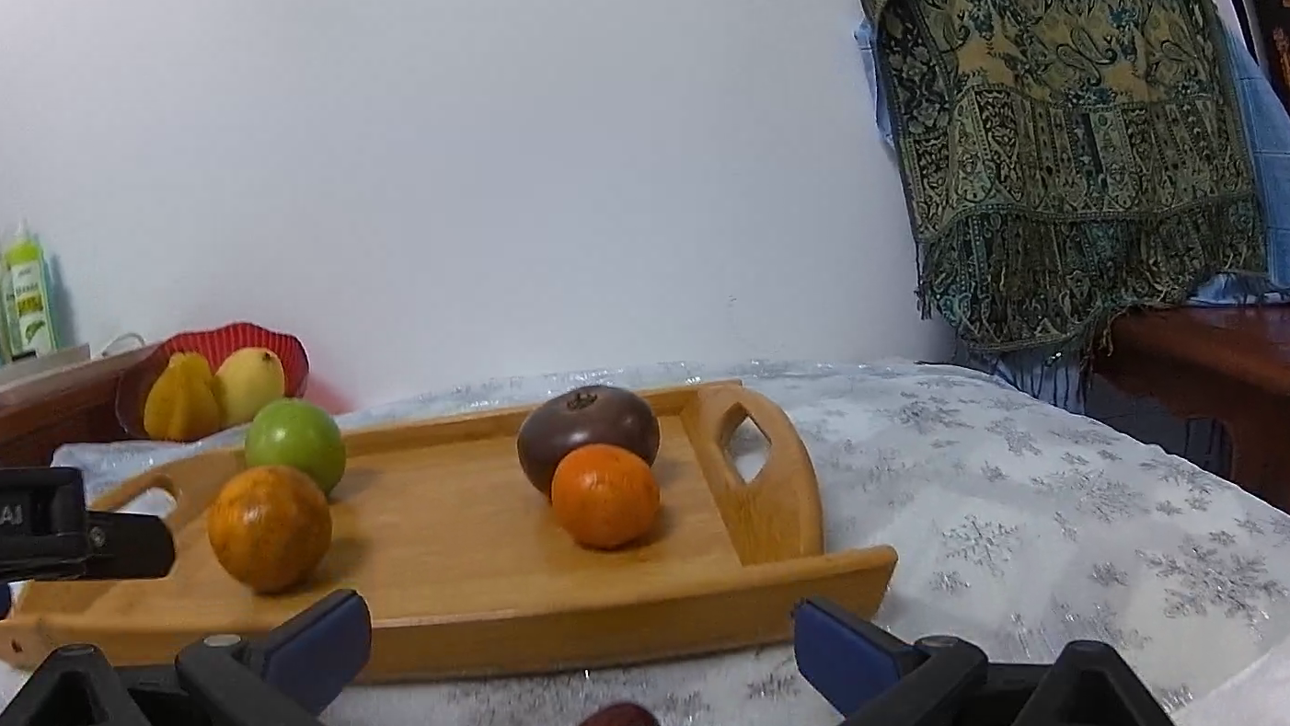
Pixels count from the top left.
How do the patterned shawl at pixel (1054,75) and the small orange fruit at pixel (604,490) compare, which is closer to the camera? The small orange fruit
